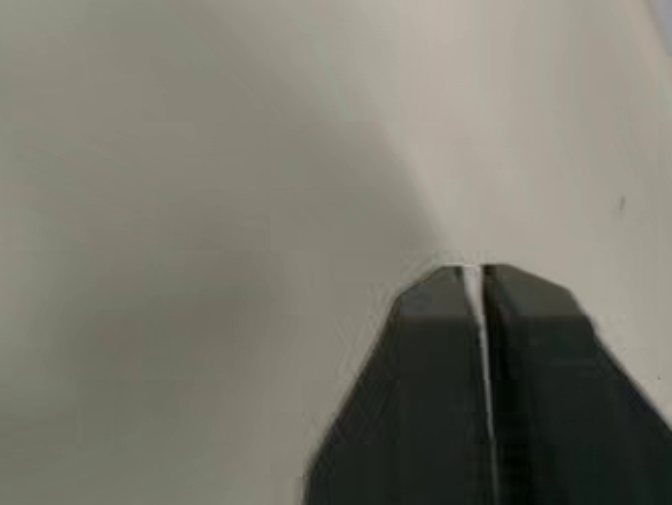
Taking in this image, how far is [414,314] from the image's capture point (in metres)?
0.08

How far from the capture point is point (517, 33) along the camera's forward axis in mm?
156

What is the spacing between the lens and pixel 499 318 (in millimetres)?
82

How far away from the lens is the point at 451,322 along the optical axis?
7.9cm

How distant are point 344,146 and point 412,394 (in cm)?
7.3

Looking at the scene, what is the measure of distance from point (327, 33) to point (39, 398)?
77mm

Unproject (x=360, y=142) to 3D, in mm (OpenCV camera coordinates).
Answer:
(4, -19, 137)

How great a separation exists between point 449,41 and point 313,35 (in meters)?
0.03

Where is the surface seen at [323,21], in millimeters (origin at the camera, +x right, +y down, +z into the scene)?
(-2, -42, 142)

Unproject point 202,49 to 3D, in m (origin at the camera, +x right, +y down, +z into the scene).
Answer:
(-0.022, -0.034, 0.134)

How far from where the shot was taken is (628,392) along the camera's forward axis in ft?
0.23

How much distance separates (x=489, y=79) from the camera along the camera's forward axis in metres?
0.15

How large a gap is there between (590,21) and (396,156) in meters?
0.06

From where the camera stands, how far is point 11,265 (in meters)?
0.11

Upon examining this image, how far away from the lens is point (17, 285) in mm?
113

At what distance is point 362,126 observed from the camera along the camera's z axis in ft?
0.45

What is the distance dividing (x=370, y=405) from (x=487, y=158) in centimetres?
8.4
